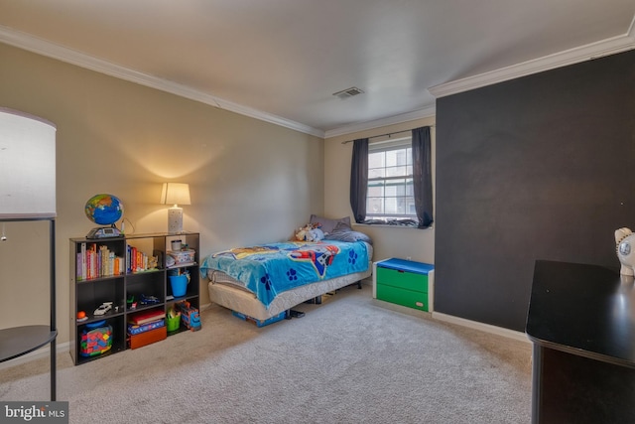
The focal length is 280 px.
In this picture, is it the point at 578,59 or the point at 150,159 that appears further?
the point at 150,159

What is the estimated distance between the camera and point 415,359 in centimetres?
221

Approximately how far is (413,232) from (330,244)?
1.18 metres

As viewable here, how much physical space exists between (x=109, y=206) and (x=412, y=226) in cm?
343

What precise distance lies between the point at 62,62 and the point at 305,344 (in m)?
3.13

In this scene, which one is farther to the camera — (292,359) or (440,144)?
(440,144)

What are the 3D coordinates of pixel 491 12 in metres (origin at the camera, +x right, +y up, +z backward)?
(1.15, 1.32, -1.86)

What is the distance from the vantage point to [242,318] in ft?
9.89

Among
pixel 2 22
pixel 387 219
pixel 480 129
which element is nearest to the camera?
pixel 2 22

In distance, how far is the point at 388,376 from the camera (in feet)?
6.54

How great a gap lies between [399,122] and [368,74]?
1.47 meters

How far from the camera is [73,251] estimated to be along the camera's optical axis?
2.18 m

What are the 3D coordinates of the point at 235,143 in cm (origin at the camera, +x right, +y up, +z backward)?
(-106, 88, -363)

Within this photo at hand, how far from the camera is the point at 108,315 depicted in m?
2.29

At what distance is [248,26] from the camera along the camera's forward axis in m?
2.02

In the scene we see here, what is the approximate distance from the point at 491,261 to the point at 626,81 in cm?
171

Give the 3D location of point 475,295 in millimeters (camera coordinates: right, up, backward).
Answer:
(1580, -832, -2807)

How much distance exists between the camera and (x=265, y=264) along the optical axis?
2715mm

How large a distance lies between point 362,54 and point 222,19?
3.70 feet

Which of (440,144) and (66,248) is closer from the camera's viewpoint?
(66,248)

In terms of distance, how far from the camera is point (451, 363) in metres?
2.16

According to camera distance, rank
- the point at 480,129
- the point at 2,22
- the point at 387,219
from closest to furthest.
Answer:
1. the point at 2,22
2. the point at 480,129
3. the point at 387,219

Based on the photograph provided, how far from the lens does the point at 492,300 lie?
2.71 meters
